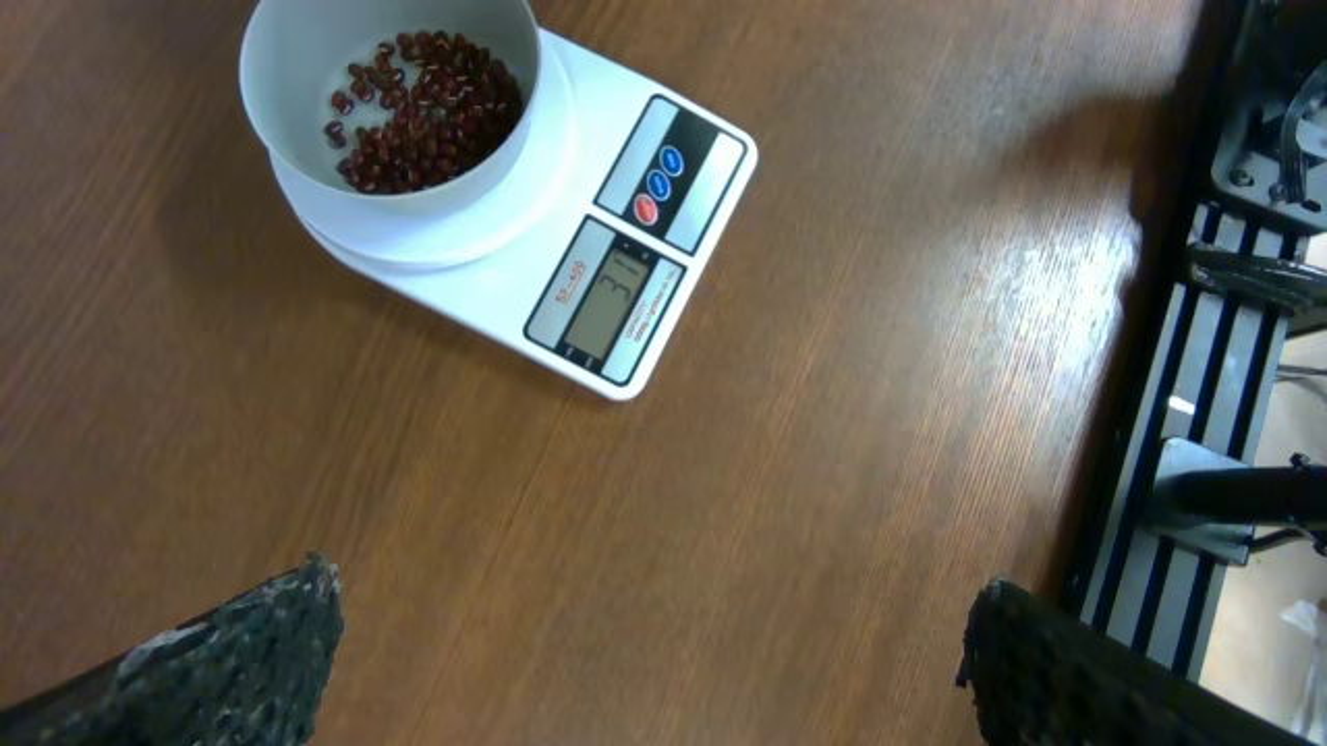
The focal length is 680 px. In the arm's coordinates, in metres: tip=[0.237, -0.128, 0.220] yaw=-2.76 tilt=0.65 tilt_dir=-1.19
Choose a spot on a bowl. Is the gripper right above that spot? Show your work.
Bowl: at (305, 34)
Going straight down, the gripper lands at: (658, 536)
Offset right in the image ≈ -0.156 m
Offset up in the image ≈ 0.213 m
Image right, in the arm's axes = (cos(yaw), sin(yaw)) = (cos(-2.76), sin(-2.76)) = (-0.928, -0.372)
Image up, in the arm's axes = (-sin(yaw), cos(yaw)) = (0.372, -0.928)
Move = offset right × image right + offset up × image up = -0.156 × (-0.928, -0.372) + 0.213 × (0.372, -0.928) = (0.224, -0.140) m
Target = tip + move = (0.237, -0.128) + (0.224, -0.140) = (0.461, -0.268) m
Length of the move = √(0.224² + (-0.140)²) = 0.264 m
Lined up (within 0.02 m)? 0.264 ≥ 0.02, so no
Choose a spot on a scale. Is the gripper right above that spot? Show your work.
Scale: at (565, 262)
Going straight down, the gripper lands at: (658, 536)
Offset right in the image ≈ -0.046 m
Offset up in the image ≈ 0.129 m
Image right, in the arm's axes = (cos(yaw), sin(yaw)) = (cos(-2.76), sin(-2.76)) = (-0.928, -0.372)
Image up, in the arm's axes = (-sin(yaw), cos(yaw)) = (0.372, -0.928)
Move = offset right × image right + offset up × image up = -0.046 × (-0.928, -0.372) + 0.129 × (0.372, -0.928) = (0.091, -0.103) m
Target = tip + move = (0.237, -0.128) + (0.091, -0.103) = (0.328, -0.231) m
Length of the move = √(0.091² + (-0.103)²) = 0.137 m
Lined up (within 0.02 m)? 0.137 ≥ 0.02, so no
